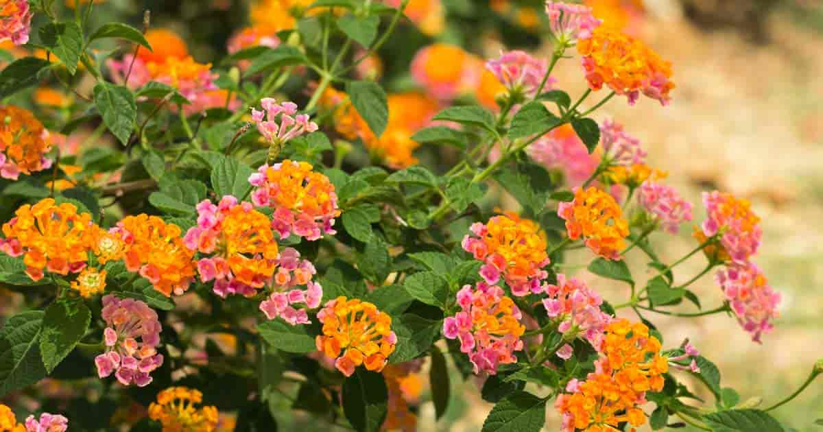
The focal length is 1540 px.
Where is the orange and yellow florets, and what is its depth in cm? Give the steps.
Pixel: (355, 334)
Opposite edges: (320, 310), (387, 357)
Apparent size = sqrt((387 - 320)^2 + (357 - 310)^2) = 82 px
Physical size ≈ 3.3 cm
Depth = focal length * physical size / apparent size = 1540 * 3.3 / 82 = 62.0 cm
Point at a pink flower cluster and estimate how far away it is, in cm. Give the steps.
Pixel: (127, 341)
Opposite edges: (127, 299), (131, 383)
Apparent size = sqrt((131 - 127)^2 + (383 - 299)^2) = 84 px
Physical size ≈ 3.4 cm
Depth = focal length * physical size / apparent size = 1540 * 3.4 / 84 = 62.3 cm
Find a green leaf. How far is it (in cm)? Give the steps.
Pixel: (62, 330)
Opposite edges: (46, 370), (77, 300)
Apparent size = sqrt((77 - 46)^2 + (370 - 300)^2) = 77 px
Physical size ≈ 3.1 cm
Depth = focal length * physical size / apparent size = 1540 * 3.1 / 77 = 62.0 cm
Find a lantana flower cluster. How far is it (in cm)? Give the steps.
Pixel: (296, 199)
Opposite edges: (258, 169), (336, 231)
Apparent size = sqrt((336 - 258)^2 + (231 - 169)^2) = 100 px
Physical size ≈ 4.0 cm
Depth = focal length * physical size / apparent size = 1540 * 4.0 / 100 = 61.6 cm
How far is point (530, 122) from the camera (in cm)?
67.8
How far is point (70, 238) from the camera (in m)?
0.59
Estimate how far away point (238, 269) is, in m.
0.59
